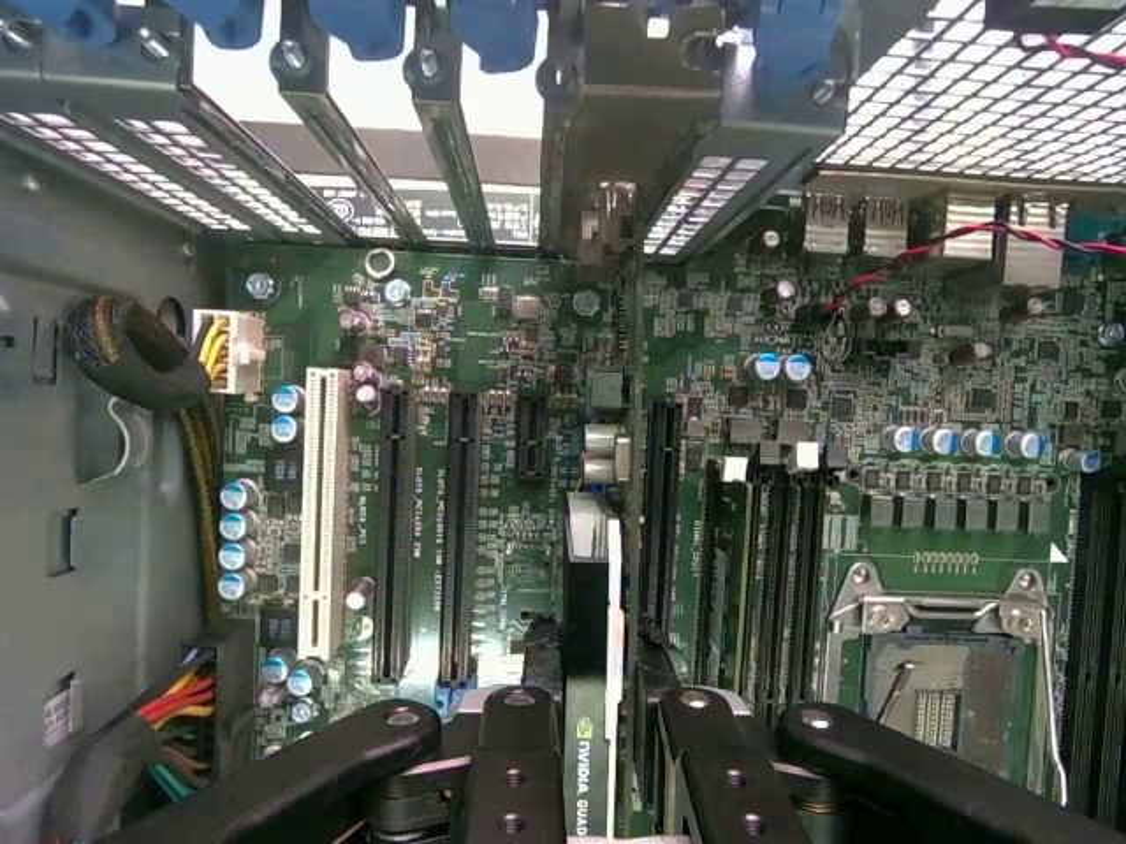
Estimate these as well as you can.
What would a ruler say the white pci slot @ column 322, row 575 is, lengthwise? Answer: 3.4 inches
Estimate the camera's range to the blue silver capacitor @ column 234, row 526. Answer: 8.1 inches
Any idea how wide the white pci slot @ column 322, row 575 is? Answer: 0.5 inches
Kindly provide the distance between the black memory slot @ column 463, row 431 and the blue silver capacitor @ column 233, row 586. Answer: 3.3 inches
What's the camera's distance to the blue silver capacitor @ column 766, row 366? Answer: 8.3 inches
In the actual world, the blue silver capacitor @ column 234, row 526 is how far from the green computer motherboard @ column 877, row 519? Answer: 7.8 inches
